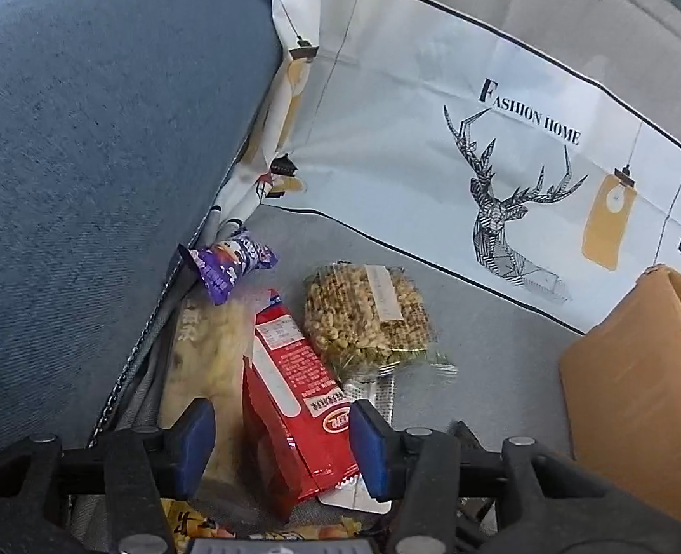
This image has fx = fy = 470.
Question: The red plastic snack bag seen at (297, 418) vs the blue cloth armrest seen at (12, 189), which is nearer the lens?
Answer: The blue cloth armrest

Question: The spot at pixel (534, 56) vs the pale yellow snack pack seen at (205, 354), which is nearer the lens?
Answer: The pale yellow snack pack seen at (205, 354)

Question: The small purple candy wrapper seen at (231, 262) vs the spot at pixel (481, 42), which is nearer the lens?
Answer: The small purple candy wrapper seen at (231, 262)

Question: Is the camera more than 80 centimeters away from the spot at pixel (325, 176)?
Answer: No

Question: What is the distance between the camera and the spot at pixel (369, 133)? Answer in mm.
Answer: 476 millimeters

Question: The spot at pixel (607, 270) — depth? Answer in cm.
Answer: 52.7 centimeters

